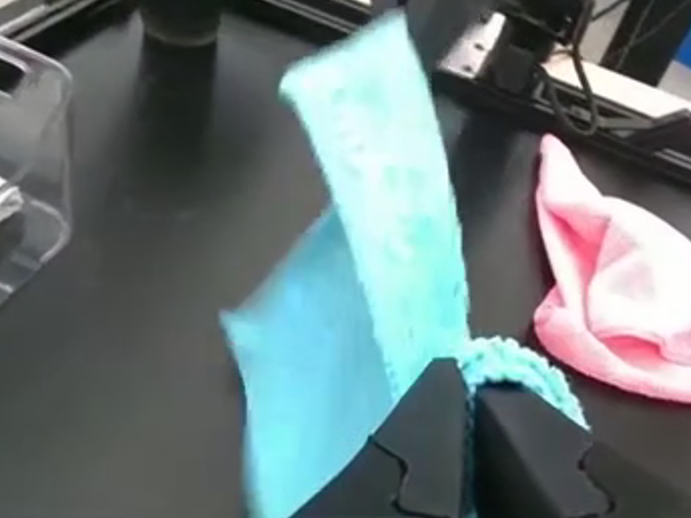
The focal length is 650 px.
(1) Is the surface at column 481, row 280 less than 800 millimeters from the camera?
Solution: Yes
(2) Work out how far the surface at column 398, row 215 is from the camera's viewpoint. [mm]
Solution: About 139 millimeters from the camera.
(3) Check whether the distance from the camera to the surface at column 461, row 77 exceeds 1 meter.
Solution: No
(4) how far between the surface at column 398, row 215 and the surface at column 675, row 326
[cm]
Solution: roughly 35.1 centimeters
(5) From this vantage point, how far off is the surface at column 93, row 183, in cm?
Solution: Around 46.2 centimeters.
